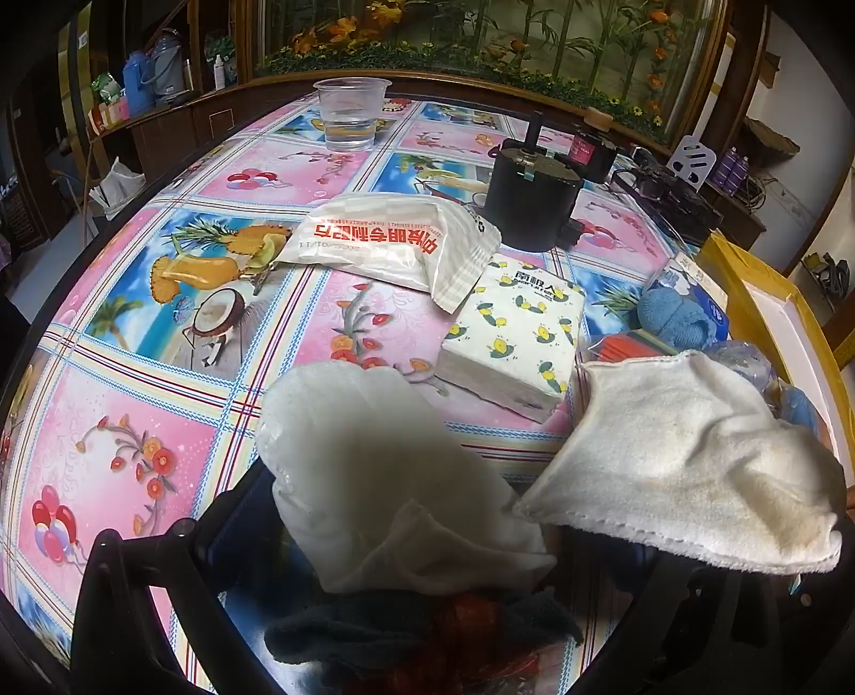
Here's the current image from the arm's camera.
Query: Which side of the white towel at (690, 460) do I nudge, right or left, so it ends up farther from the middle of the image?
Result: Left
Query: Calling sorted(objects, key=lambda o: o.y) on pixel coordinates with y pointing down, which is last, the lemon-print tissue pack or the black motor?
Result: The lemon-print tissue pack
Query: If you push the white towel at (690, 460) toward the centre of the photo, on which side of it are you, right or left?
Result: Right
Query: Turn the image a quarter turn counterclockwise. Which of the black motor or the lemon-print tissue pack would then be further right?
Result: The lemon-print tissue pack
